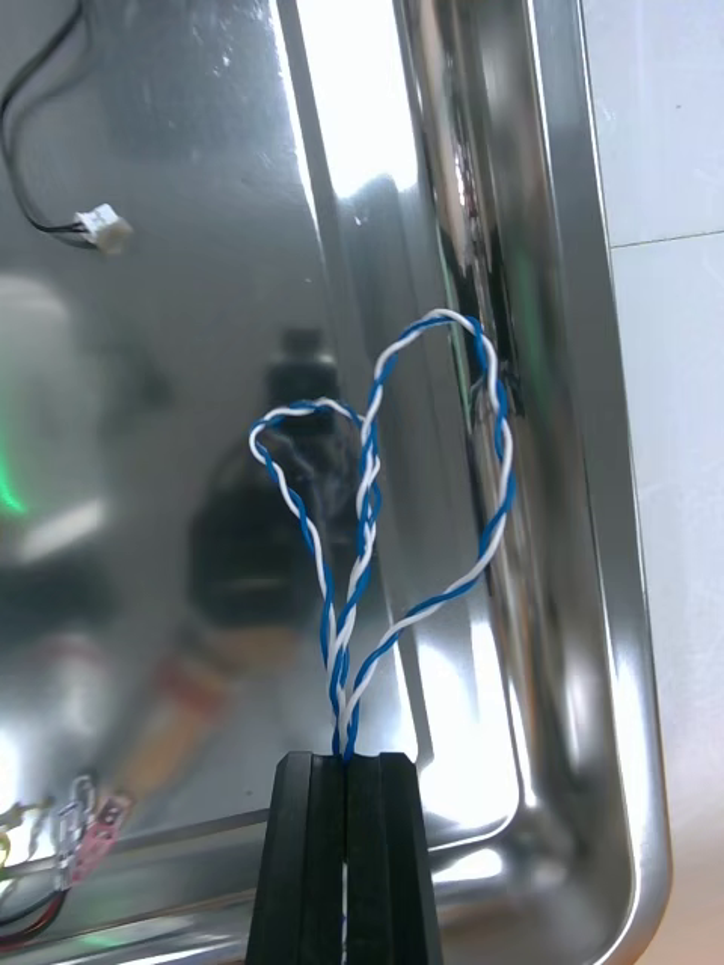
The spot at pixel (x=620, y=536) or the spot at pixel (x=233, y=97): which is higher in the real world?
The one that's higher is the spot at pixel (x=620, y=536).
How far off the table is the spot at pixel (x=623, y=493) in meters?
Relative to the table, the height of the spot at pixel (x=623, y=493) is 0.031 m.
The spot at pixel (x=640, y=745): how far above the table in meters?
Relative to the table, the height of the spot at pixel (x=640, y=745) is 0.031 m.
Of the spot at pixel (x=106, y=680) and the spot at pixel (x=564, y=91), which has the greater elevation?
The one that's higher is the spot at pixel (x=564, y=91).
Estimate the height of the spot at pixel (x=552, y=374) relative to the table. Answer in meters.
The spot at pixel (x=552, y=374) is 0.022 m above the table.
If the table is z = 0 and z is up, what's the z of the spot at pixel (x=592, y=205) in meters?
The spot at pixel (x=592, y=205) is 0.028 m above the table.
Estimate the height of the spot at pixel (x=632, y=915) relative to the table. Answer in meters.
Relative to the table, the height of the spot at pixel (x=632, y=915) is 0.032 m.
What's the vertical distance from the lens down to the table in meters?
The camera is 0.156 m above the table.
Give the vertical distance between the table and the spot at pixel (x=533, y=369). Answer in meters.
Measured up from the table, the spot at pixel (x=533, y=369) is at 0.015 m.
